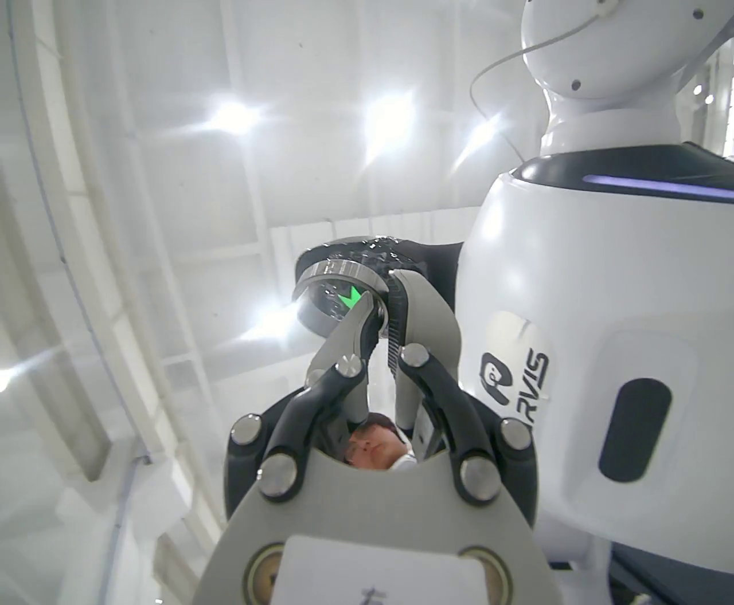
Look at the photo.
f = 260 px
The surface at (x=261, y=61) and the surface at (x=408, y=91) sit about one hundred forty-three centimetres from each other.
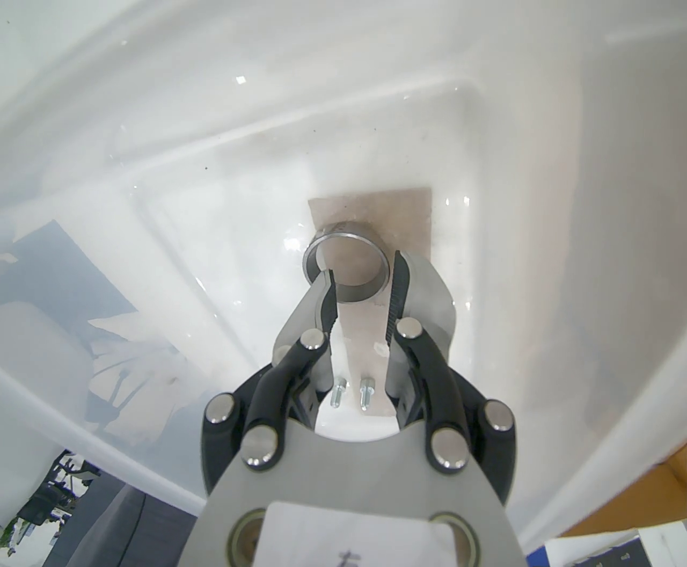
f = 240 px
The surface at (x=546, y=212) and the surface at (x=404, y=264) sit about eight centimetres from each other.
